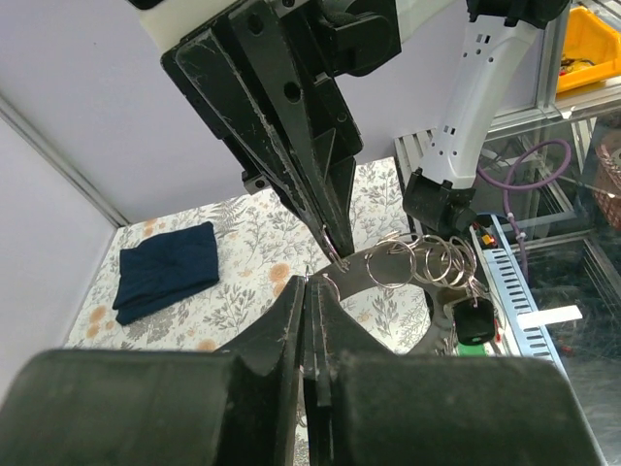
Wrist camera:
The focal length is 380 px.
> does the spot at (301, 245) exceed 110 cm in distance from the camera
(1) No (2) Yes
(1)
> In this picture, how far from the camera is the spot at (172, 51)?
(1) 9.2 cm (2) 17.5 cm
(2)
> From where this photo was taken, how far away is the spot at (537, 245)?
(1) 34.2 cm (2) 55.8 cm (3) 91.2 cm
(2)
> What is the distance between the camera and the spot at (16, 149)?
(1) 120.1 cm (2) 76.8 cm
(2)
